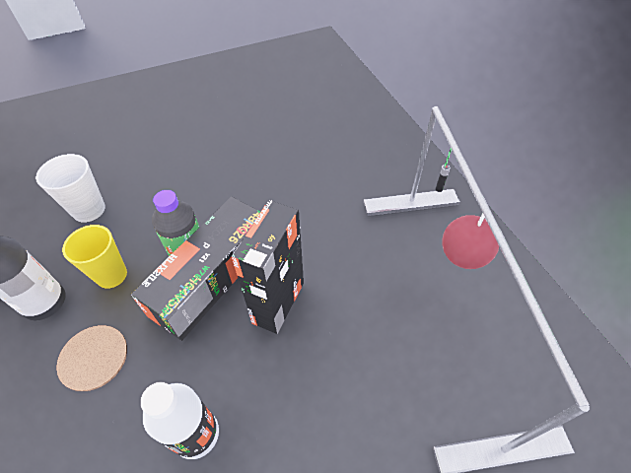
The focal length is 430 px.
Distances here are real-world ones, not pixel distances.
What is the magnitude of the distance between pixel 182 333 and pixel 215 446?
15.3 cm

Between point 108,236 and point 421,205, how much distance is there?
489 millimetres

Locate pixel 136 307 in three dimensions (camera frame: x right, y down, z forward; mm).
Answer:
(-262, 105, 623)

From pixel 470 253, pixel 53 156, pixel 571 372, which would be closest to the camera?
pixel 571 372

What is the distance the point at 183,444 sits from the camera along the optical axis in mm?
444

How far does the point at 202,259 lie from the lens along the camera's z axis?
590mm

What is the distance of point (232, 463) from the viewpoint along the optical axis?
501 millimetres

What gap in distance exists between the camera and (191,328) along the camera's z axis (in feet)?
1.964

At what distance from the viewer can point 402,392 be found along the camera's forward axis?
1.794ft

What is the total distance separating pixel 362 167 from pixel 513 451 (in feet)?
1.644

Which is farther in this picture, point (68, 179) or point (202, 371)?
point (68, 179)

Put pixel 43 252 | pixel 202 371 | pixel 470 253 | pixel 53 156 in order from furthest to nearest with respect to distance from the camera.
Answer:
pixel 53 156 > pixel 43 252 > pixel 202 371 > pixel 470 253

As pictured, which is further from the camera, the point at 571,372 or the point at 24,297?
the point at 24,297

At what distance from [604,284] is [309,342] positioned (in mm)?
1459

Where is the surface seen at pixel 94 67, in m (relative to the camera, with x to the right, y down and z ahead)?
(-1.274, -0.973, 2.450)

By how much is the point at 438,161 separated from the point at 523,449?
0.492 metres

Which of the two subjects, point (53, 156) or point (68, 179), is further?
point (53, 156)

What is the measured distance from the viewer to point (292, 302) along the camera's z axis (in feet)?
2.020

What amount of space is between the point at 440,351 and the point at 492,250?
6.69 inches

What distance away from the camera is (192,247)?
60.2 cm

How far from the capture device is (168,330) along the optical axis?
0.594 metres

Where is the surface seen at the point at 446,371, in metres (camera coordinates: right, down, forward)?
(0.172, 0.179, 0.562)

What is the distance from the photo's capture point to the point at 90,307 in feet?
2.046
